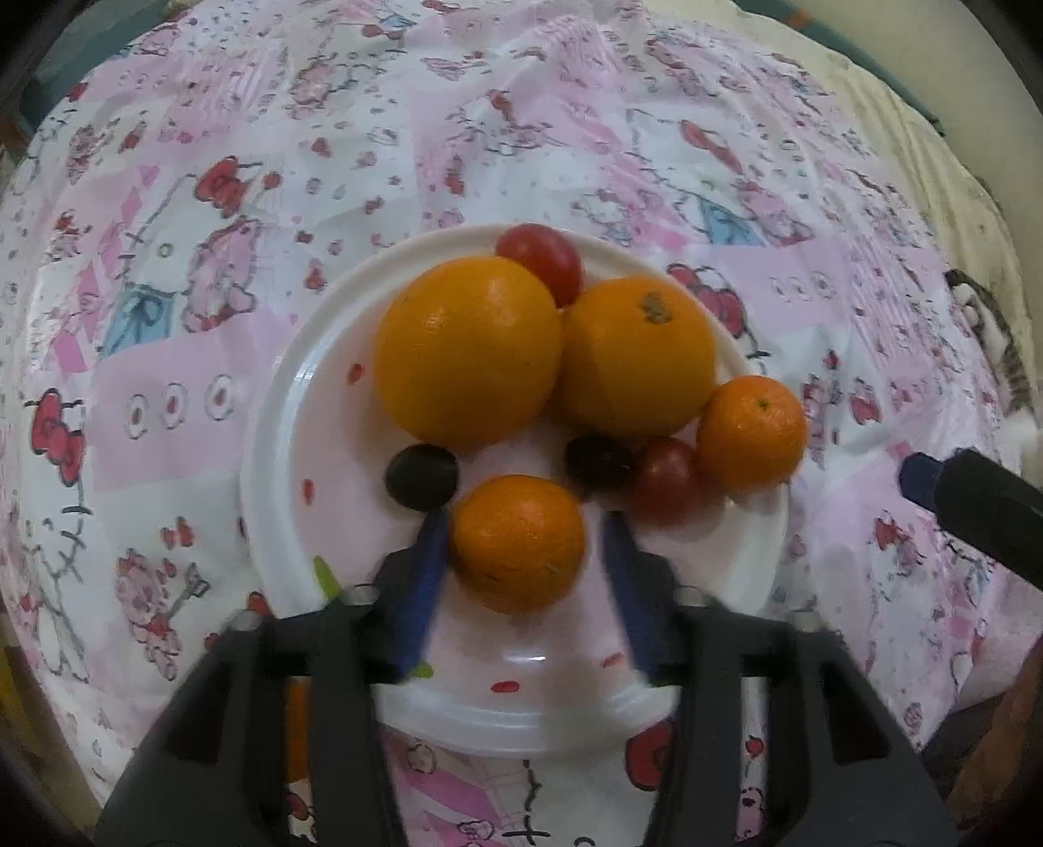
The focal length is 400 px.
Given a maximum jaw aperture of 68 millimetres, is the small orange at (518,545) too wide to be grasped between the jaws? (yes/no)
no

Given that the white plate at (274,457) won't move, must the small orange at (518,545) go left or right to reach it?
left

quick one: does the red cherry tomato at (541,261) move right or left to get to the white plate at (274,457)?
left

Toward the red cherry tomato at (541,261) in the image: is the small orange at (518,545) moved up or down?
up

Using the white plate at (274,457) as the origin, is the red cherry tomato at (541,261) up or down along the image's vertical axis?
up

